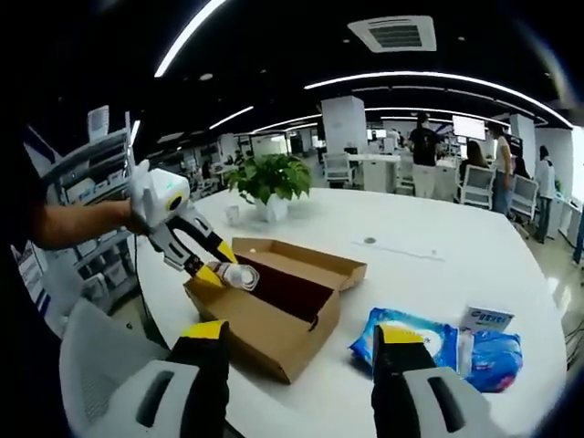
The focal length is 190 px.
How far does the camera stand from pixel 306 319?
354 millimetres

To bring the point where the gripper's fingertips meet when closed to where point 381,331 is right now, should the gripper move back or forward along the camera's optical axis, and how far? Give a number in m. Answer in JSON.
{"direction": "back", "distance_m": 0.043}

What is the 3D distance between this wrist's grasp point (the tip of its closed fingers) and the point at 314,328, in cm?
14.8

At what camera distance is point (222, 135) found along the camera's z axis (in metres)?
5.438

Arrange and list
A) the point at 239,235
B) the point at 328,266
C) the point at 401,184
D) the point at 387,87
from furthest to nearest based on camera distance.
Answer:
the point at 387,87 > the point at 401,184 > the point at 239,235 > the point at 328,266

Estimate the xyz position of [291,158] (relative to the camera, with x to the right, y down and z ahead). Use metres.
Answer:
(-0.038, -0.325, 0.782)

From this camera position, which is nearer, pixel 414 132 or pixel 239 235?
pixel 239 235

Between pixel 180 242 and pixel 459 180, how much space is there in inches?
120.76

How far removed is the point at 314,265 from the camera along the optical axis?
50.0 cm

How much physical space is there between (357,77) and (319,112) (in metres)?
2.267

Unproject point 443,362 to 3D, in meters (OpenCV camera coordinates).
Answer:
(0.211, 0.190, 0.179)

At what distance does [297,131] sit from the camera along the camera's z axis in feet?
18.005

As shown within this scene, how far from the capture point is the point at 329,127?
5.100 m

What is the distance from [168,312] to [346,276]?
47.4 cm

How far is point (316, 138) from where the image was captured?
5513 mm

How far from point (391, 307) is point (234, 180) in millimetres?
714

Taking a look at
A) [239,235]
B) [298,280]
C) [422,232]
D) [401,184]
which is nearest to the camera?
[298,280]

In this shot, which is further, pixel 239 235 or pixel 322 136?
pixel 322 136

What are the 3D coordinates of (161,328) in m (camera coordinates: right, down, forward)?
(-0.341, 0.232, 0.341)

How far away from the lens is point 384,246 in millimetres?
551

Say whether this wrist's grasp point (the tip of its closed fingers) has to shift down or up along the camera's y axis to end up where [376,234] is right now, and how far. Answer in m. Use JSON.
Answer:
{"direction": "up", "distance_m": 0.053}

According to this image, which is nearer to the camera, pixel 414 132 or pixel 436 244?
pixel 436 244

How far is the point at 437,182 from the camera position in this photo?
226.7 cm

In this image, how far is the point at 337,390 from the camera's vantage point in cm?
21.6

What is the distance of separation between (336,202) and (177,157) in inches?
237.29

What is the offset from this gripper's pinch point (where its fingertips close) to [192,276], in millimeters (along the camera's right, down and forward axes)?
(-156, 0, 98)

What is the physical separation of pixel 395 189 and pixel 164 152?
633.2 centimetres
